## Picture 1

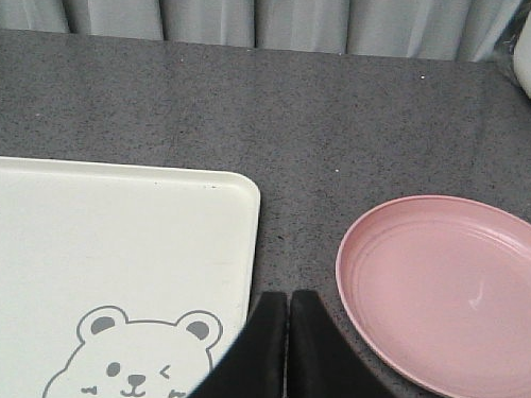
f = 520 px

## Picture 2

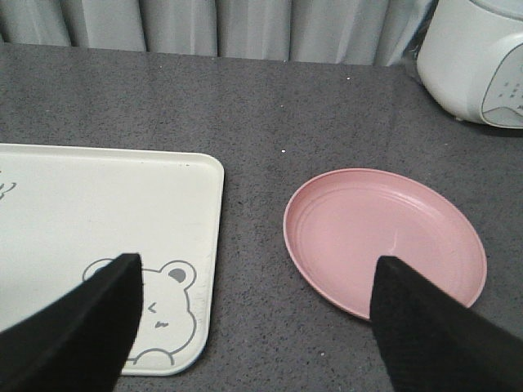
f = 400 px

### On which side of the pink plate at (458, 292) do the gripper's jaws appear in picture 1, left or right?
left

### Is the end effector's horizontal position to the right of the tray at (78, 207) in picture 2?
yes

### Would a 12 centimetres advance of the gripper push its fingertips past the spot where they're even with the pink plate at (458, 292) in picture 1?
no

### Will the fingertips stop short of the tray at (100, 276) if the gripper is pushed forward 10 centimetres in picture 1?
yes

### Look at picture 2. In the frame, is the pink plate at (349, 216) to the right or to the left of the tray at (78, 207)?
right

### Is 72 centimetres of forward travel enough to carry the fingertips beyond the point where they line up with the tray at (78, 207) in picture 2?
yes

